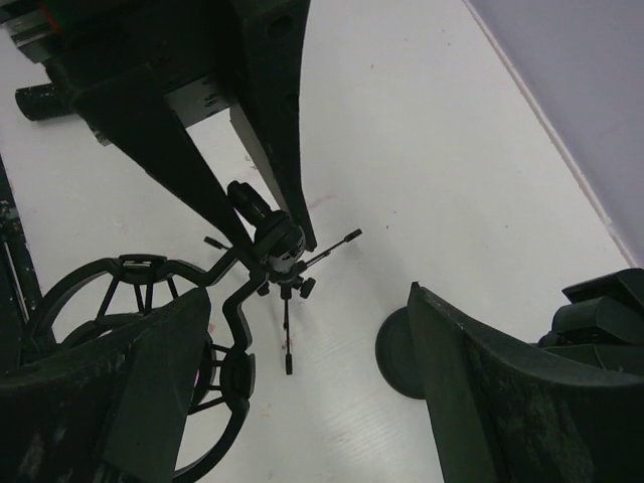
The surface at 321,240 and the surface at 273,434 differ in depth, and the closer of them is the surface at 273,434.
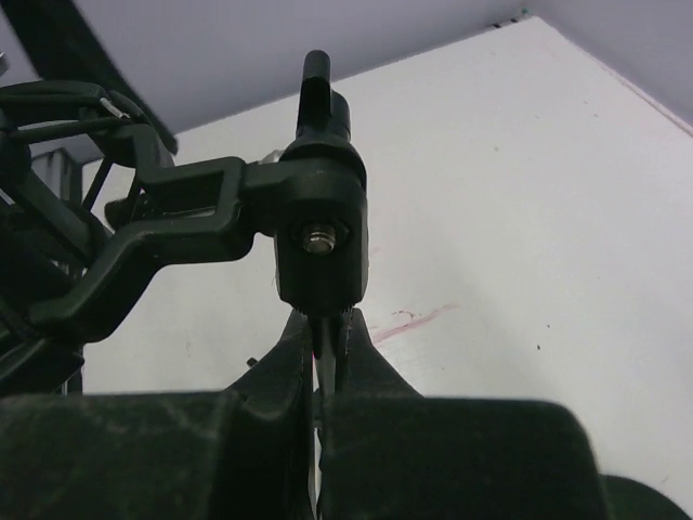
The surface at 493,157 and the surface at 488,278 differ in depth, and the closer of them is the surface at 488,278.
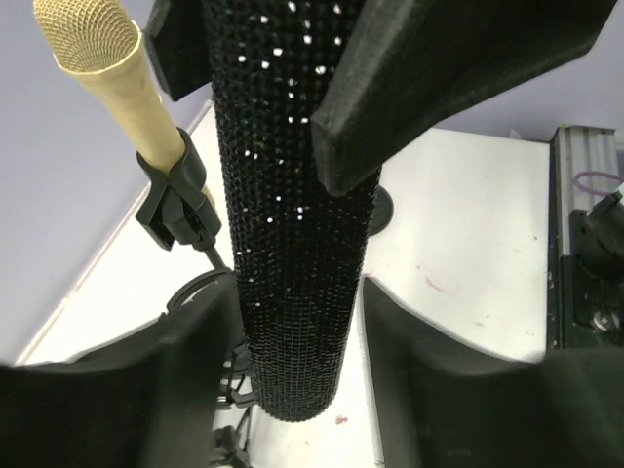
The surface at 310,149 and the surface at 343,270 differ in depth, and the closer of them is the surface at 310,149.
